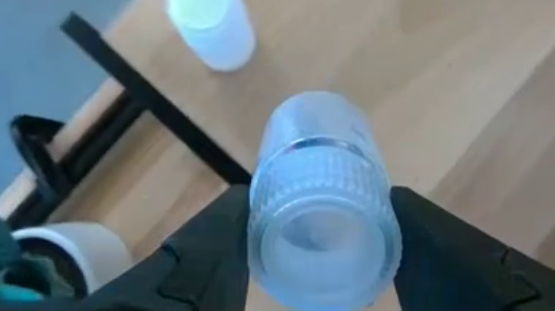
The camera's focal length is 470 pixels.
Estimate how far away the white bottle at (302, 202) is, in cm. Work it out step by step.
Actual span ≈ 2.9 cm
Edge pixels: (249, 202), (390, 202)
Span in the image = 390 − 249 = 141 px
Depth = focal length × actual span / span in the image = 470 × 2.9 / 141 = 9.7 cm
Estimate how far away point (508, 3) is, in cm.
25.2
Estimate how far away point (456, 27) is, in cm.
25.3
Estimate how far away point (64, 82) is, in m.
1.32
